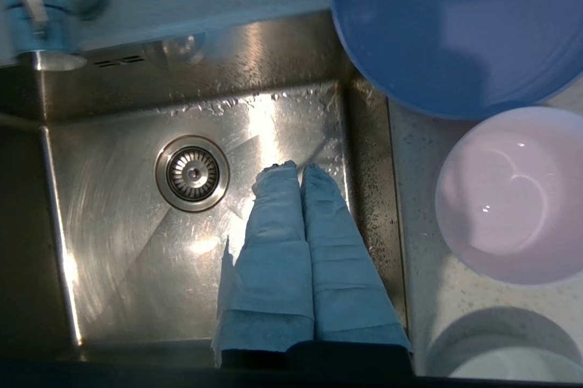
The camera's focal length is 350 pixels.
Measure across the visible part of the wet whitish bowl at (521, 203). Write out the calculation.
Physical span ≈ 12.2 cm
Endpoints: (521, 108), (521, 284)
Apparent span = 284 − 108 = 176 px
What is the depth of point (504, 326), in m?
0.284
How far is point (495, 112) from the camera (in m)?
0.260
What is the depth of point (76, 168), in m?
0.586
